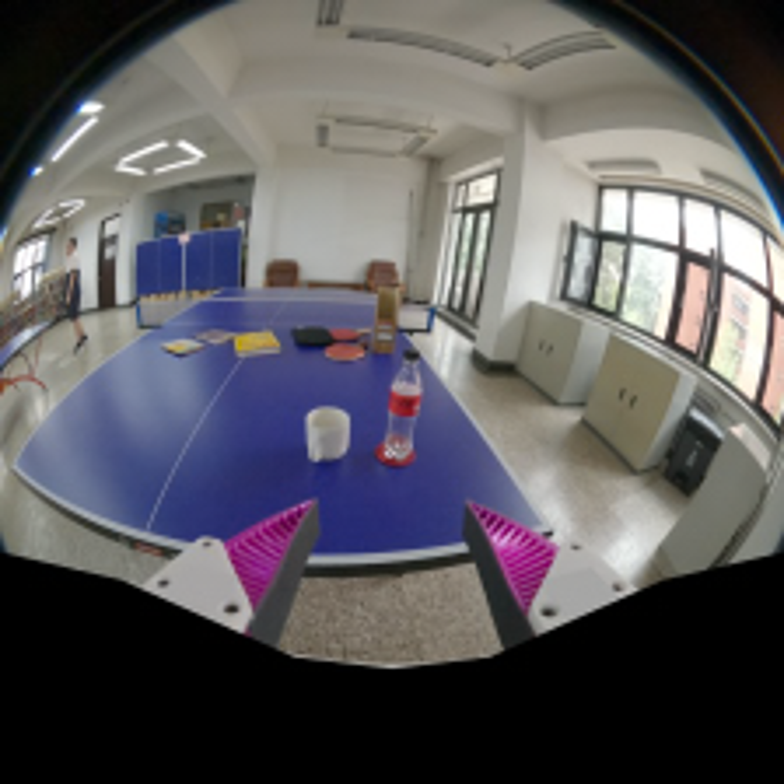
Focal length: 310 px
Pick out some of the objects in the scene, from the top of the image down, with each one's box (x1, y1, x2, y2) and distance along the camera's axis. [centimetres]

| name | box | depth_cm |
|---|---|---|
| blue folding partition | [136, 228, 242, 298] | 536.4 |
| brown armchair | [266, 259, 301, 287] | 569.3 |
| brown armchair | [368, 259, 406, 294] | 619.7 |
| cardboard box | [371, 287, 399, 354] | 126.1 |
| beige metal cabinet | [518, 301, 609, 402] | 276.9 |
| black pouch | [290, 326, 332, 346] | 133.7 |
| yellow book | [234, 329, 280, 357] | 119.4 |
| beige metal cabinet | [584, 336, 696, 472] | 189.0 |
| red round coaster | [326, 343, 364, 360] | 125.4 |
| plastic bottle | [382, 350, 424, 462] | 59.2 |
| white mug | [304, 406, 350, 462] | 67.4 |

